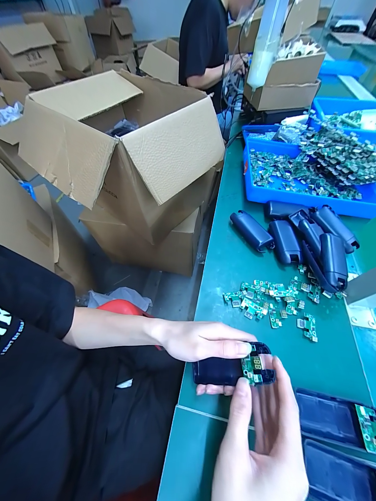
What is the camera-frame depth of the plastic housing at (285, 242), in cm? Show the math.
Edges: (277, 220), (290, 264)
Physical size across the view: about 9.4 cm
Apparent size = sqrt((290 - 277)^2 + (264 - 220)^2) = 46 px
Focal length: about 180 px
Distance from the camera = focal length * physical size / apparent size = 180 * 9.4 / 46 = 36.8 cm
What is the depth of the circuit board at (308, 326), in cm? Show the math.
Edges: (308, 314), (311, 341)
Physical size across the view: about 4.4 cm
Apparent size = sqrt((311 - 308)^2 + (341 - 314)^2) = 27 px
Distance from the camera = focal length * physical size / apparent size = 180 * 4.4 / 27 = 29.3 cm
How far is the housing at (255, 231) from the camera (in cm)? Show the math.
Edges: (233, 212), (270, 249)
Physical size across the view: about 11.4 cm
Apparent size = sqrt((270 - 233)^2 + (249 - 212)^2) = 52 px
Distance from the camera = focal length * physical size / apparent size = 180 * 11.4 / 52 = 39.5 cm
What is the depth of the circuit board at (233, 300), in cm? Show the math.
Edges: (222, 296), (243, 296)
Physical size across the view: about 3.6 cm
Apparent size = 243 - 222 = 21 px
Distance from the camera = focal length * physical size / apparent size = 180 * 3.6 / 21 = 30.9 cm
